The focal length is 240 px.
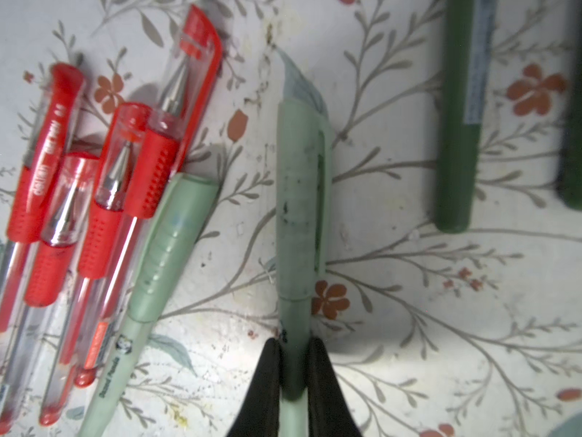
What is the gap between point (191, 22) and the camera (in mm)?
73

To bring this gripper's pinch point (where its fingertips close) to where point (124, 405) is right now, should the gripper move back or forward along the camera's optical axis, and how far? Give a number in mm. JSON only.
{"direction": "forward", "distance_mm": 26}

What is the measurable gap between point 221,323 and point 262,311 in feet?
0.061

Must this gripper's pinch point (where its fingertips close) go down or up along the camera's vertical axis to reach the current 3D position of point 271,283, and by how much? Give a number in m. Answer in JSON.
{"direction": "up", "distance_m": 0.025}

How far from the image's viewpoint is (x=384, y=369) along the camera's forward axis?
0.098m

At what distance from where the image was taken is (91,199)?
94mm

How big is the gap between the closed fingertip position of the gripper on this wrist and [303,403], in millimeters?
16

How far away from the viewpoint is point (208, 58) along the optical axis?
0.077 m

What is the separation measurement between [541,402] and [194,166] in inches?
6.11

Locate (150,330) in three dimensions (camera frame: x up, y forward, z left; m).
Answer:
(-0.044, 0.106, 0.060)

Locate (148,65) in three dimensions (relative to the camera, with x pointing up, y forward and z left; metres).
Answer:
(0.050, 0.086, 0.049)

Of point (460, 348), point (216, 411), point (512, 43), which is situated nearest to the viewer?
point (512, 43)

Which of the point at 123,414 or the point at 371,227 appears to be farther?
the point at 123,414

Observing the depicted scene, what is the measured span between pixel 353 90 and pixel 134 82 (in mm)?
77

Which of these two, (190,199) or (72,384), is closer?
(190,199)

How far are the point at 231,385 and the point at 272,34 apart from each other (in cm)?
13.0

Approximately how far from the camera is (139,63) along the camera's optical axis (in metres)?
0.086

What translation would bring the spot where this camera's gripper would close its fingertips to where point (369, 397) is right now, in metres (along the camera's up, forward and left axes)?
(-0.020, 0.006, -0.029)

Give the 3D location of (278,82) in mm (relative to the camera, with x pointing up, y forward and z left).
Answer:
(42, 80, 4)

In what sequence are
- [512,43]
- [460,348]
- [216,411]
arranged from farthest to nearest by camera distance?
[216,411]
[460,348]
[512,43]

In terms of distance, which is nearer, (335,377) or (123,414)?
(335,377)

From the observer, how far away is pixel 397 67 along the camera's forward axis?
74mm

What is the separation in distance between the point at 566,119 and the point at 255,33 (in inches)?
3.88

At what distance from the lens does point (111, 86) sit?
0.293ft

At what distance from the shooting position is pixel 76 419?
0.129m

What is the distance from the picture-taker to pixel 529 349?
8.7cm

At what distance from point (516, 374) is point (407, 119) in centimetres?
9.8
